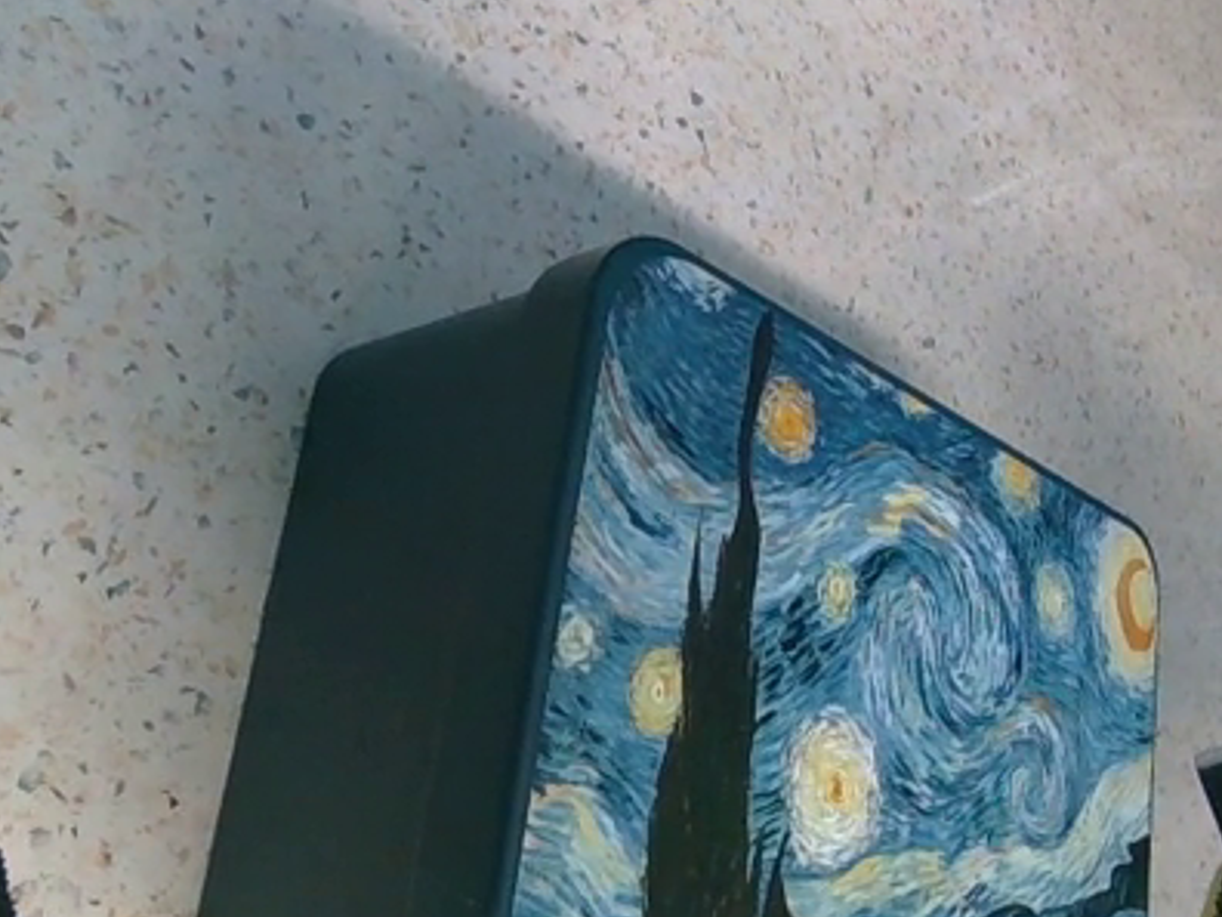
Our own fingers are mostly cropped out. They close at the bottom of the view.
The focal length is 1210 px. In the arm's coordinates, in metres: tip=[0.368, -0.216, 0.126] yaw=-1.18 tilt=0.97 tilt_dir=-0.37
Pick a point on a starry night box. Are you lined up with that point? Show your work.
Starry night box: pixel (828, 754)
Where the gripper would land if lowered vertically: (49, 802)
Error right in the image ≈ 0.083 m
Error up in the image ≈ 0.007 m
Image right, in the arm's axes = (cos(yaw), sin(yaw)) = (cos(-1.18), sin(-1.18)) = (0.381, -0.925)
Image up, in the arm's axes = (-sin(yaw), cos(yaw)) = (0.925, 0.381)
Move = error right · image right + error up · image up = 0.083 · (0.381, -0.925) + 0.007 · (0.925, 0.381) = (0.038, -0.074) m
Target = tip + move = (0.368, -0.216) + (0.038, -0.074) = (0.406, -0.290) m
Length of the move = √(0.038² + (-0.074)²) = 0.083 m
Lined up (within 0.02 m)? 0.083 ≥ 0.02, so no
